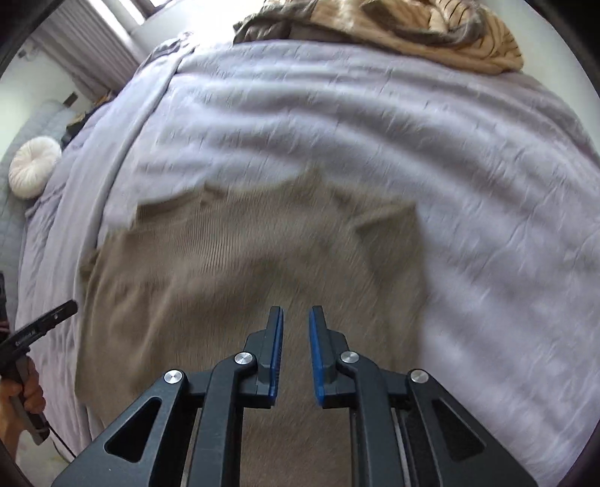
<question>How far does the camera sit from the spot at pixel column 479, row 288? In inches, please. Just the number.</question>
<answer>5</answer>
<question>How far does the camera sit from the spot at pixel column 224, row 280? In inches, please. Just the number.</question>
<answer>7</answer>
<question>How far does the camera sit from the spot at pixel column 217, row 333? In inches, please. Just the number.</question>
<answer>6</answer>
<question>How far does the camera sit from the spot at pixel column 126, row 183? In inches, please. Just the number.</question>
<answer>11</answer>
